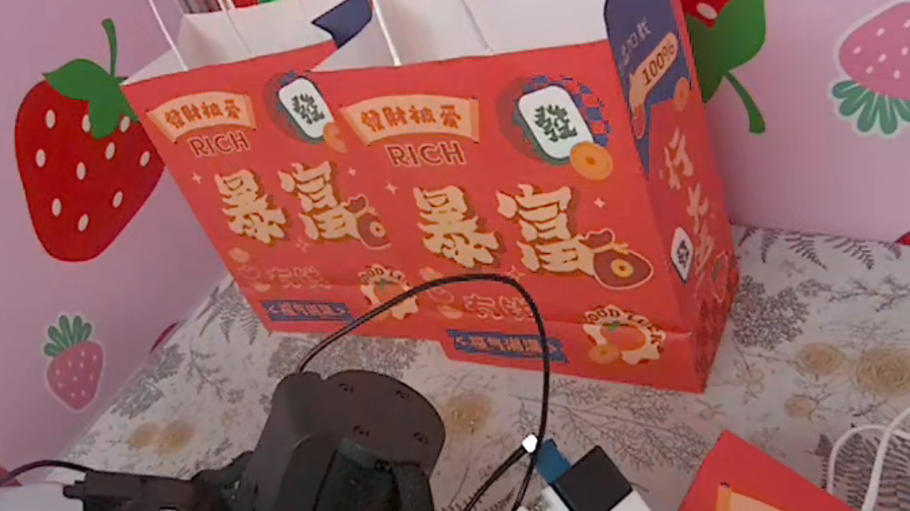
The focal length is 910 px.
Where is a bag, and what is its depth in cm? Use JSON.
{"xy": [514, 98], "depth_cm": 53.4}
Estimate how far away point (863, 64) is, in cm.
60.1
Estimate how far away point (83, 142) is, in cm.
91.1
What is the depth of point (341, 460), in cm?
40.7
